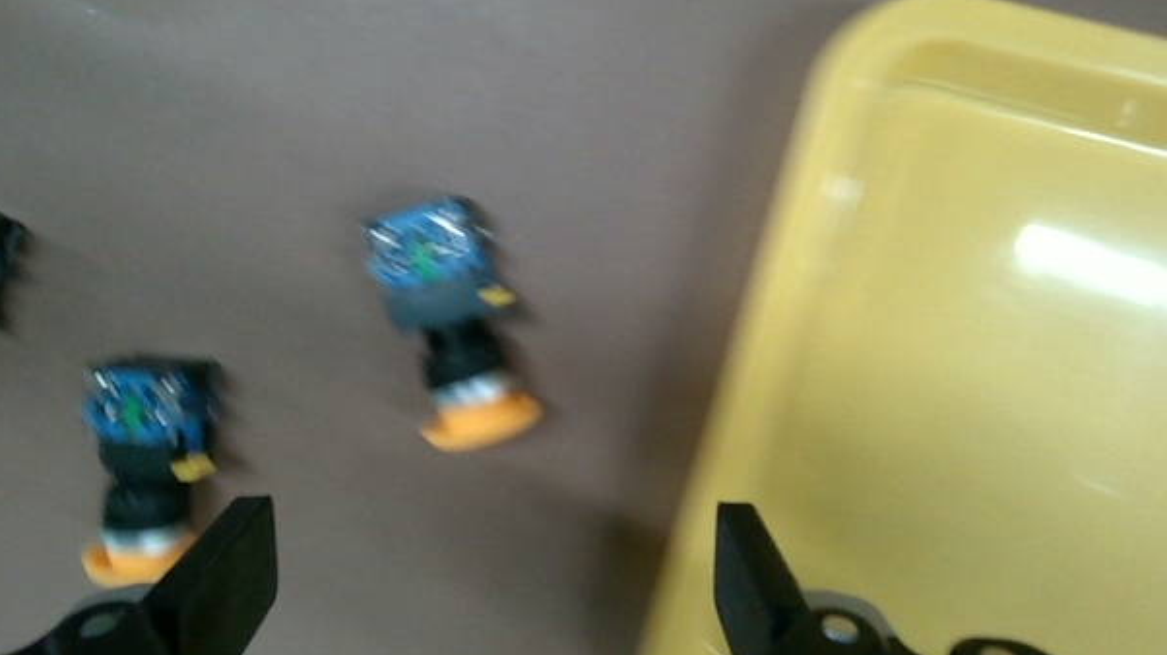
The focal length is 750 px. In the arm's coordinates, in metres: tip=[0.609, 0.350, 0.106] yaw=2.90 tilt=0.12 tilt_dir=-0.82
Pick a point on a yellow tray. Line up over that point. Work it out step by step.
Yellow tray: pixel (941, 411)
Spot straight below the gripper: (548, 394)
Error right in the picture ≈ 0.136 m
Error up in the picture ≈ -0.005 m
Picture right, in the arm's axes = (cos(yaw), sin(yaw)) = (cos(2.90), sin(2.90)) = (-0.971, 0.239)
Picture up, in the arm's axes = (-sin(yaw), cos(yaw)) = (-0.239, -0.971)
Move = error right · picture right + error up · picture up = 0.136 · (-0.971, 0.239) + (-0.005) · (-0.239, -0.971) = (-0.131, 0.037) m
Target = tip + move = (0.609, 0.350) + (-0.131, 0.037) = (0.478, 0.387) m
Length of the move = √((-0.131)² + 0.037²) = 0.136 m
Lined up to begin with (within 0.02 m)? 0.136 ≥ 0.02, so no
